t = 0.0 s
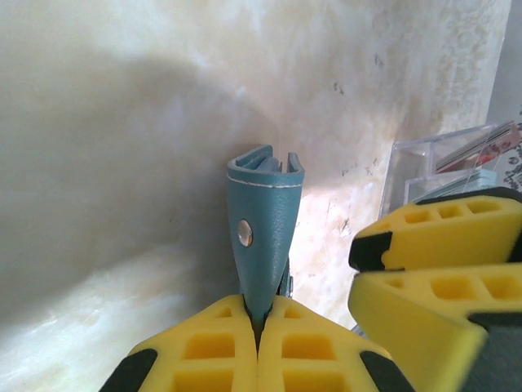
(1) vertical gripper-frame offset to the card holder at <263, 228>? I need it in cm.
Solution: up by 3.0 centimeters
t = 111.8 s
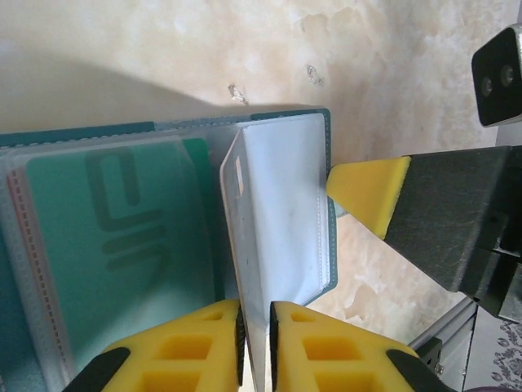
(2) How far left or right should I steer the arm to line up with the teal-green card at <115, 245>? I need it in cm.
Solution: left by 4.4 centimeters
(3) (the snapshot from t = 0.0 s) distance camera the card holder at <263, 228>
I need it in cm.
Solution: 7.9 centimeters
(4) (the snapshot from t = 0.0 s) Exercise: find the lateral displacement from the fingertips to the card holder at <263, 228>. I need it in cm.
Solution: right by 0.1 centimeters
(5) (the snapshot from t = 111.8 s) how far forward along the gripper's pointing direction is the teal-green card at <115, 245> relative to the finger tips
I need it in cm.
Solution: 1.2 centimeters
